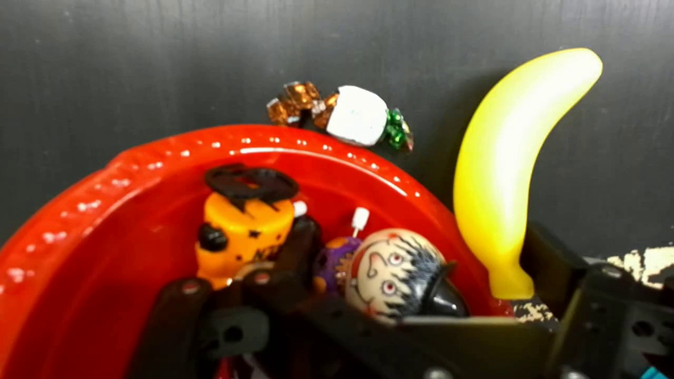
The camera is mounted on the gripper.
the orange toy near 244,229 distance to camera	119 millimetres
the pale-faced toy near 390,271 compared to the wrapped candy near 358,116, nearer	the pale-faced toy
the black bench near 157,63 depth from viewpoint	152 millimetres
